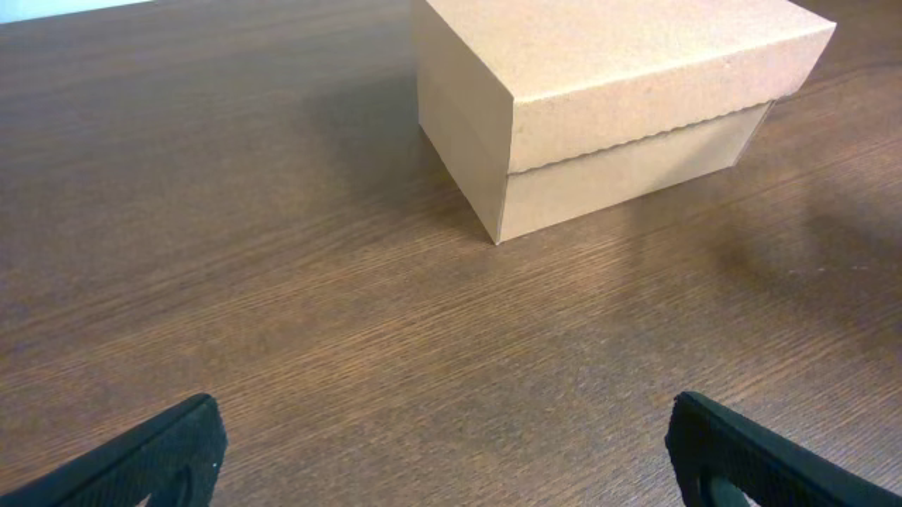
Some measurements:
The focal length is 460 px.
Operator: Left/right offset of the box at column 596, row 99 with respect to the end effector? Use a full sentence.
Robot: The side-to-side move that centers the gripper on the box is 0.069 m to the right.
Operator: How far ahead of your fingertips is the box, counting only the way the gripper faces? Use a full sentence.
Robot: Moving straight along its axis, the tool tip reaches the level of the box after 0.155 m.
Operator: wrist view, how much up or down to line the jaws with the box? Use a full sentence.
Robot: The up/down move of the end effector in its own frame that lines it up with the box is 0.043 m up.
